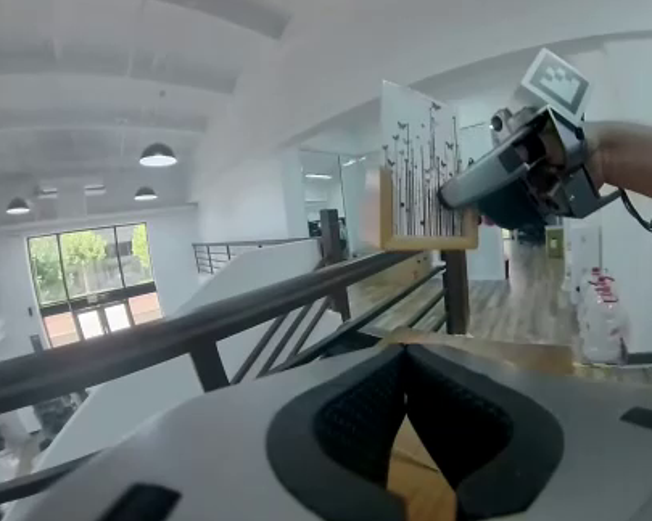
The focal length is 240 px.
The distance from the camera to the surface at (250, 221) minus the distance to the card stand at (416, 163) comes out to 3.9 m.
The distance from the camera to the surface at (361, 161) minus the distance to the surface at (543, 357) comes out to 3.8 m.
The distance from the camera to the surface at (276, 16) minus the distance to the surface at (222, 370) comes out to 1.7 m.
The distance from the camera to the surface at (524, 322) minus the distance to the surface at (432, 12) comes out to 0.6 m.
